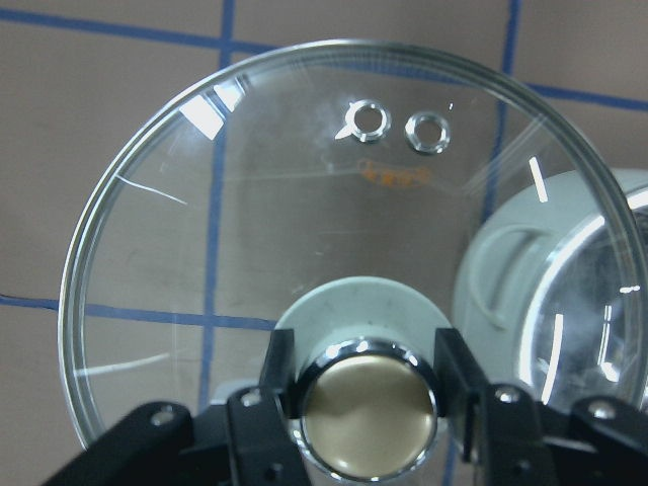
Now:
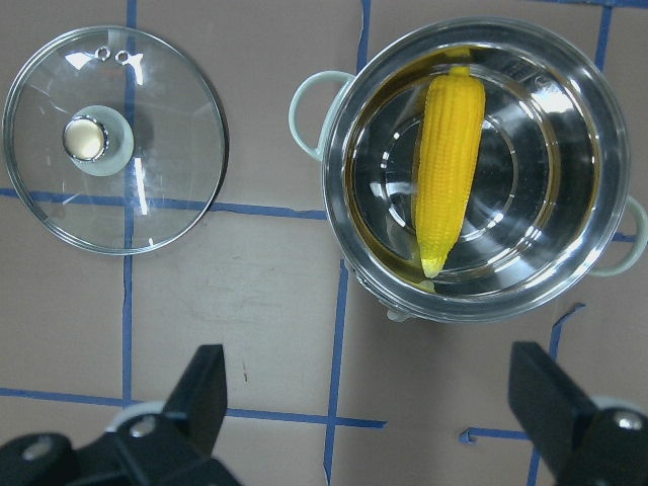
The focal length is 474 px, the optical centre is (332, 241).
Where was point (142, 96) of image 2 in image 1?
hidden
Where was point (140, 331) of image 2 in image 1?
hidden
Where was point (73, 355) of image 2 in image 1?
out of view
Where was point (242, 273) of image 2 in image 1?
hidden
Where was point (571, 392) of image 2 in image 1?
on the gripper
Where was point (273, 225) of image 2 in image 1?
hidden
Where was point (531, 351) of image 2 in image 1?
on the gripper
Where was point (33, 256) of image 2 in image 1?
out of view
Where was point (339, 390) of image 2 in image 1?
out of view
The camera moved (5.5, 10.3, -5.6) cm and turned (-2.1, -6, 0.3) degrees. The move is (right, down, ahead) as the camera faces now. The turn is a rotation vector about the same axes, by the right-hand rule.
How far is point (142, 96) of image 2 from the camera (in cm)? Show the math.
Match in image 1: hidden, so can't triangulate
Depth ≈ 49.8 cm
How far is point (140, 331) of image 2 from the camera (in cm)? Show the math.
Match in image 1: hidden, so can't triangulate
Depth ≈ 53.6 cm
